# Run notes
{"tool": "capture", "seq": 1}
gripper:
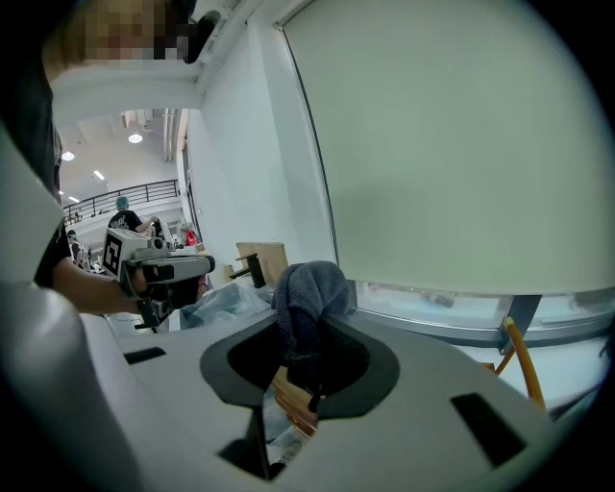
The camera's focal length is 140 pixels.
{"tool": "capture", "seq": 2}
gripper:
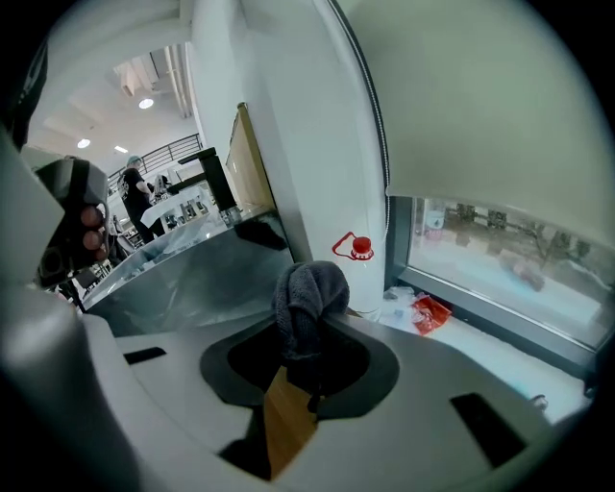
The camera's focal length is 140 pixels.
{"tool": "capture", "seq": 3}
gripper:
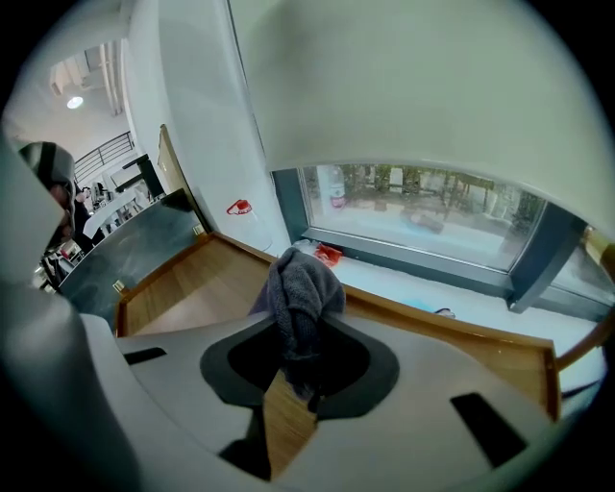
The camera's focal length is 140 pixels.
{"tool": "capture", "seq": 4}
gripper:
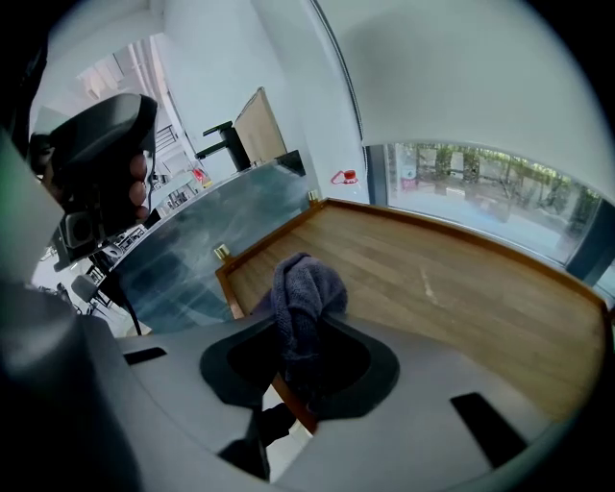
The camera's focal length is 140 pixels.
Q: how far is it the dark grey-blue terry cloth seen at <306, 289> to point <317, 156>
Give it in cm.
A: 35.6 cm.
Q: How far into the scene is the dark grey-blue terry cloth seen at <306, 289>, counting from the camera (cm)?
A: 9.9 cm.
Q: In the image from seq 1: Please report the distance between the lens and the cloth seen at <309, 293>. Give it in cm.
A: 9.9 cm.
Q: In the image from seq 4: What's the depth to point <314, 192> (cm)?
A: 33.2 cm.
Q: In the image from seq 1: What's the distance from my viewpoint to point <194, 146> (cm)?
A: 154.0 cm.
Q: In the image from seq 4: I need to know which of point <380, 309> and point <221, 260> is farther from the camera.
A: Point <221, 260>.
